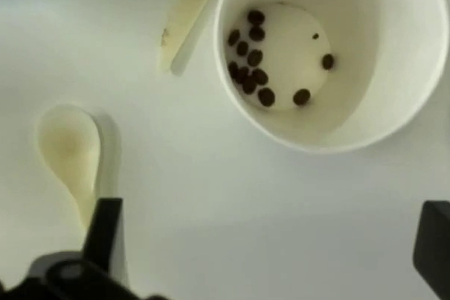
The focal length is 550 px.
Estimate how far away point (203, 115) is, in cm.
31.9
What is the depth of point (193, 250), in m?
0.328
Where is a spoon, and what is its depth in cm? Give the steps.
Location: (67, 131)
Opposite edges: (56, 175), (102, 152)
Apparent span = sqrt((102 - 56)^2 + (175 - 152)^2) = 51 px
Physical span: about 3.1 cm
Distance = focal length * physical span / apparent span = 550 * 3.1 / 51 = 33.4 cm
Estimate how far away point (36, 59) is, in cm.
31.6
